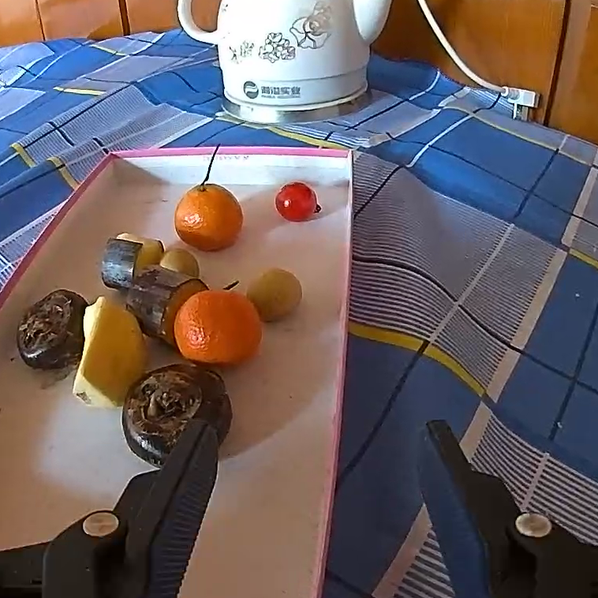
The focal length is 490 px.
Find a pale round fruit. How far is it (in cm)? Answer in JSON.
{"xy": [274, 293], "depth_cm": 23.8}
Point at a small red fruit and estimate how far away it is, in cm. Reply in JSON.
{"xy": [297, 202], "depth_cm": 29.9}
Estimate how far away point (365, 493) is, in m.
0.18
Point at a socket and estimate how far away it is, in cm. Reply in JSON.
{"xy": [524, 95], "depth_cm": 44.4}
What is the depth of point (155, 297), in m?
0.22
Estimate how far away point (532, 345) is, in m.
0.25
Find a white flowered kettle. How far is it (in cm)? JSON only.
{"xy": [293, 35], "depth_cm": 37.5}
